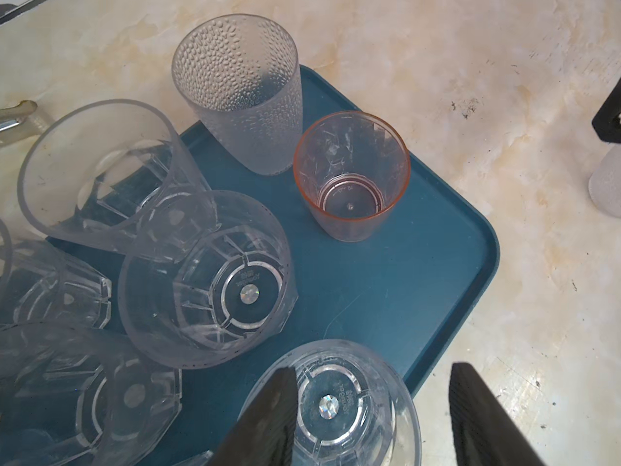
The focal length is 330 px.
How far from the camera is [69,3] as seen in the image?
379 mm

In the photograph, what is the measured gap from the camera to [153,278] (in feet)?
0.67

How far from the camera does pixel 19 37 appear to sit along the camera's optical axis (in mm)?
370

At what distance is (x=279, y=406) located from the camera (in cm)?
8.6

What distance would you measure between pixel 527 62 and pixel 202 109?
1.066 feet

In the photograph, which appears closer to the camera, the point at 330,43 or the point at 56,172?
the point at 56,172

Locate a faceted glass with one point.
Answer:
[342,422]

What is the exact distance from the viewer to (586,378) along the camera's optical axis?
0.734 ft

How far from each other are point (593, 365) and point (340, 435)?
7.73 inches

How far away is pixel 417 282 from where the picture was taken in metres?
0.25

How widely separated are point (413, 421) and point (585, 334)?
185 millimetres

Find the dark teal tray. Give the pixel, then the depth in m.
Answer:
(403, 285), 0.254 m

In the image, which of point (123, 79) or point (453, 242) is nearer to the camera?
point (453, 242)

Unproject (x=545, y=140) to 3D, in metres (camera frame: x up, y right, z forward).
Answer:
(0.083, 0.227, 0.276)

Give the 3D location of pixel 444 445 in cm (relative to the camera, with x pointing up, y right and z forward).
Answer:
(-13.6, 9.4, 22.8)

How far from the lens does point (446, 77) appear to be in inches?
12.06

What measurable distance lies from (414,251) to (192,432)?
0.631 feet

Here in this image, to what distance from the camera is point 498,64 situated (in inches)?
11.99
